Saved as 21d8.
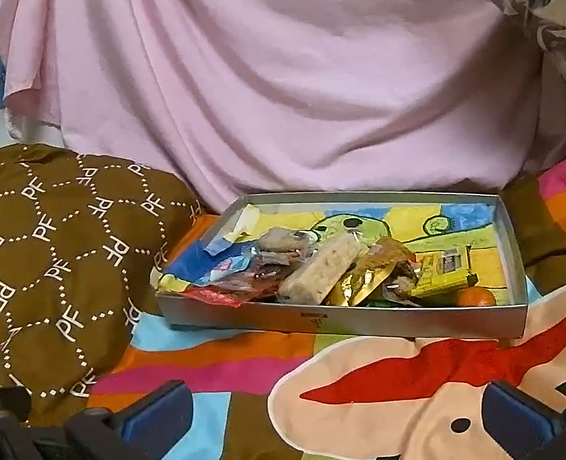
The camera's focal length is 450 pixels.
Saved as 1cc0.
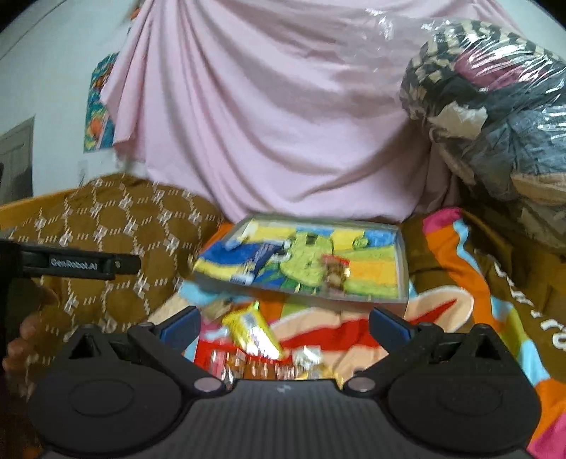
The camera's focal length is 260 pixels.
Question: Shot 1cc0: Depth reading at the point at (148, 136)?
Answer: about 593 millimetres

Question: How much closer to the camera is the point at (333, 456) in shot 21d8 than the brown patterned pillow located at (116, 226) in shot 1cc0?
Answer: 151 millimetres

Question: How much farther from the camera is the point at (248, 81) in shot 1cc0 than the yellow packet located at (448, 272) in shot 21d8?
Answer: 184 millimetres

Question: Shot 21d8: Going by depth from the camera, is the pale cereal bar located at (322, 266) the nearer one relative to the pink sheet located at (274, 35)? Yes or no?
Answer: yes

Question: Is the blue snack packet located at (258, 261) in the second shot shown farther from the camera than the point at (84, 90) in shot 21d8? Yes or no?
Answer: no

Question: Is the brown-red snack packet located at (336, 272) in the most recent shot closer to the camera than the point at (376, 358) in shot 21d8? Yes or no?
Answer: no

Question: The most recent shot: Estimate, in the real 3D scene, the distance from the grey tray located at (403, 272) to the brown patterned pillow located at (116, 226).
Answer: about 541 millimetres

